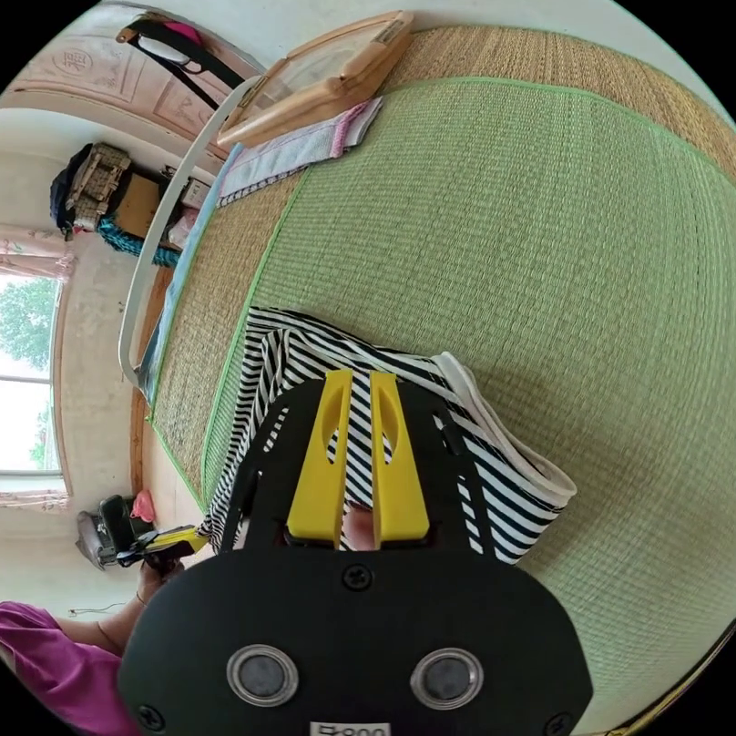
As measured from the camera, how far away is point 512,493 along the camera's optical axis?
14.9cm

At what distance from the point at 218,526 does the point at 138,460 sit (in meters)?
3.580

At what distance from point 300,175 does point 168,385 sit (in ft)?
1.637

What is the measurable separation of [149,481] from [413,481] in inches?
149.79

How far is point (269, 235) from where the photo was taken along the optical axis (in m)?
0.337

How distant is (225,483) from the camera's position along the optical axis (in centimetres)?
31.5

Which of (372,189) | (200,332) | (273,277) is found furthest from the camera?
(200,332)

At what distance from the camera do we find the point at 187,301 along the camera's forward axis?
17.92 inches

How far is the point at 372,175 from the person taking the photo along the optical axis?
0.256 m

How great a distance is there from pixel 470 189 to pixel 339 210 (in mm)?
153

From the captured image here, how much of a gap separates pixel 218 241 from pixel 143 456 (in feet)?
11.663

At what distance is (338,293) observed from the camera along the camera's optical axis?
26.5 cm

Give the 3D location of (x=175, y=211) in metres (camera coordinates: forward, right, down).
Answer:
(1.317, -1.372, -1.149)

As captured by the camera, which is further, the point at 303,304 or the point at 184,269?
the point at 184,269

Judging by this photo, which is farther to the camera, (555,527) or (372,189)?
(372,189)

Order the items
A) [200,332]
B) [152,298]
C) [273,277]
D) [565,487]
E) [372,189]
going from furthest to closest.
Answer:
[152,298] → [200,332] → [273,277] → [372,189] → [565,487]

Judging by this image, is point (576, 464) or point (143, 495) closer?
point (576, 464)

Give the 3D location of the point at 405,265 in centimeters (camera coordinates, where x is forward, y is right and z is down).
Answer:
(23.0, 3.6, -9.7)

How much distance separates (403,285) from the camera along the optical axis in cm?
22.9

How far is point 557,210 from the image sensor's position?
160mm

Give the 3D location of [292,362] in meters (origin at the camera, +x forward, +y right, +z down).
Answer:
(0.257, -0.078, -0.005)

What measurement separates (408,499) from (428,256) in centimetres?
21.1

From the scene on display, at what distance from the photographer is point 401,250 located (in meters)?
0.232
